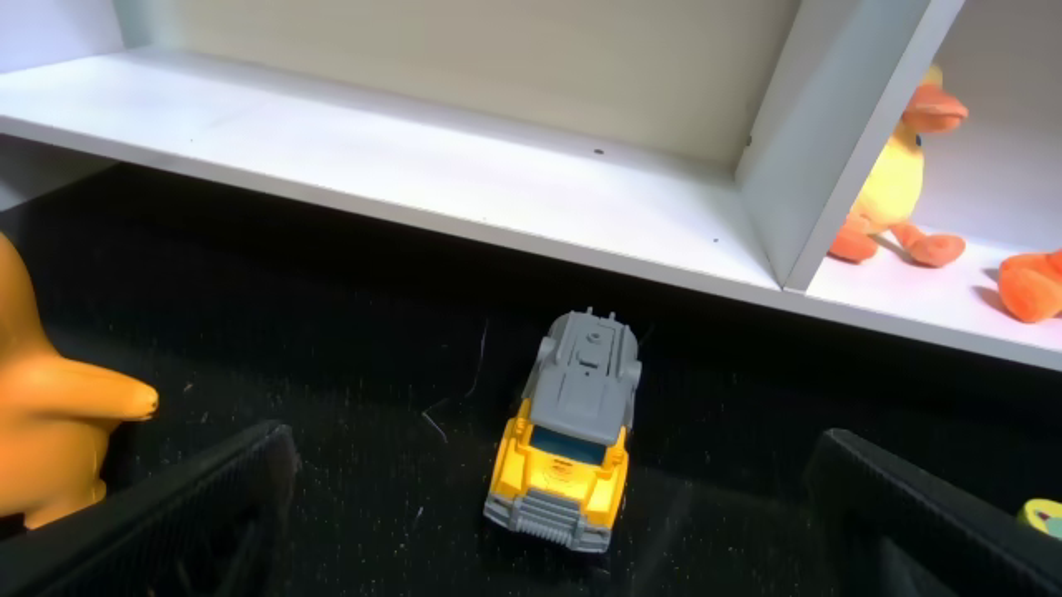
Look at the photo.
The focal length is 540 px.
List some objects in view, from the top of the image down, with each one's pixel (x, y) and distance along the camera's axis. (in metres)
1. white shelf: [689, 78], 0.417 m
2. white shelf: [526, 188], 0.345 m
3. yellow duck plush toy: [890, 193], 0.324 m
4. orange toy figure: [1031, 284], 0.309 m
5. white shelf: [958, 304], 0.310 m
6. orange toy figure: [58, 415], 0.193 m
7. yellow gray toy truck: [560, 475], 0.226 m

